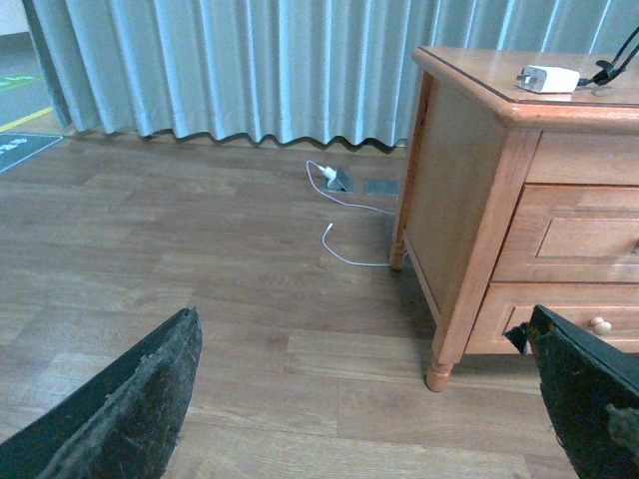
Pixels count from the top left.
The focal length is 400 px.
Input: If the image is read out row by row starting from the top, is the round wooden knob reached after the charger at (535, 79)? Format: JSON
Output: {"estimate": "yes"}
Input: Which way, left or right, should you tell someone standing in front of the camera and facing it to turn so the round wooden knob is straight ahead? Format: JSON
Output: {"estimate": "left"}
